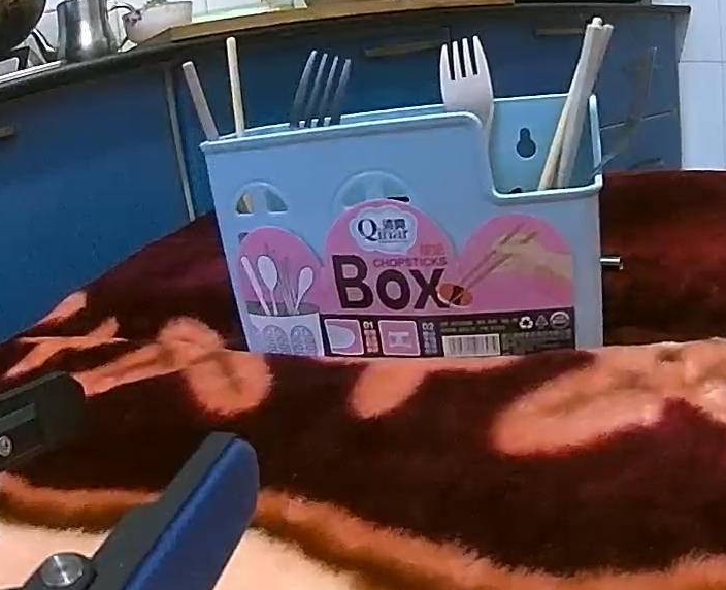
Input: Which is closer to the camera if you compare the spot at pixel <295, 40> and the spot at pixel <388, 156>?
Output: The closer one is the spot at pixel <388, 156>.
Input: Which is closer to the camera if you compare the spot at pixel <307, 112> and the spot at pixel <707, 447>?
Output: The closer one is the spot at pixel <707, 447>.
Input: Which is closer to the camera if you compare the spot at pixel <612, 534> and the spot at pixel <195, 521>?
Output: The closer one is the spot at pixel <195, 521>.
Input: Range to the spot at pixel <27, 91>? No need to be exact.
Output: Maybe 636 millimetres.
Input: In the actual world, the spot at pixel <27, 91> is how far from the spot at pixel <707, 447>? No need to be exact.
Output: approx 738 millimetres
